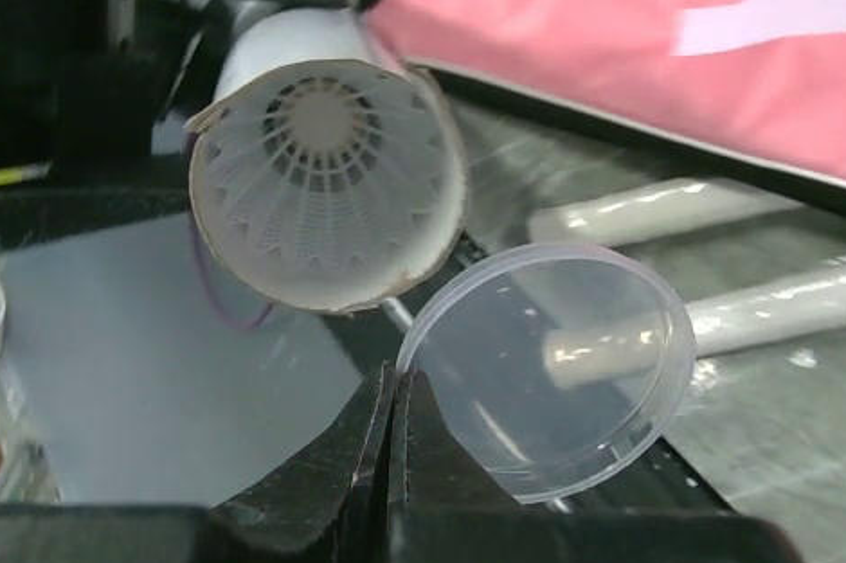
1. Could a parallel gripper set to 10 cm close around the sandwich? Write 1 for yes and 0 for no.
Not visible.
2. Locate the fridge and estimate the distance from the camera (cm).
Not found.
